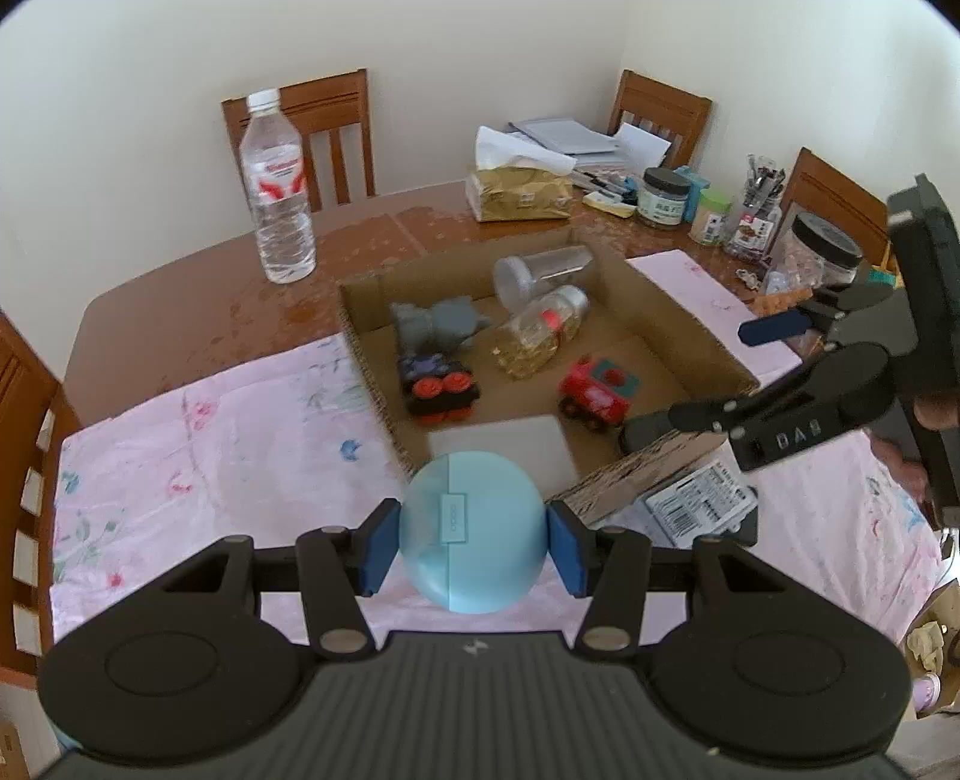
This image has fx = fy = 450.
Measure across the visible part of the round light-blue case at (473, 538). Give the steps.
Real span ~ 5.5 cm
Opposite edges: (473, 450), (473, 614)
Span in the image = 614 - 450 = 164 px
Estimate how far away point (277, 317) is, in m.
0.43
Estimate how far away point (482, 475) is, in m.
0.14
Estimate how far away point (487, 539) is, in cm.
13.3
